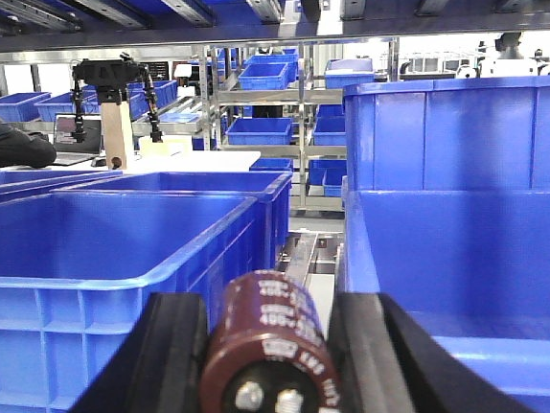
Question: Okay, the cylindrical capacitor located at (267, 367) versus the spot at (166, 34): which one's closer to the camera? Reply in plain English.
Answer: It looks like the cylindrical capacitor located at (267, 367) is nearer.

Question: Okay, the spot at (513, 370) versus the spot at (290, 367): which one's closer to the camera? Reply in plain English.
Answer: It looks like the spot at (290, 367) is nearer.

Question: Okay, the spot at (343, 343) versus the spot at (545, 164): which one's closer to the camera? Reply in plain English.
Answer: It looks like the spot at (343, 343) is nearer.

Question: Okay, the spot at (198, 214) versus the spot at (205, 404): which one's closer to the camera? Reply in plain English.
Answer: It looks like the spot at (205, 404) is nearer.

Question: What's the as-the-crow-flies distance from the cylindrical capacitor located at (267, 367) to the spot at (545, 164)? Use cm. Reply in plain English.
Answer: About 61.0 cm, straight-line.

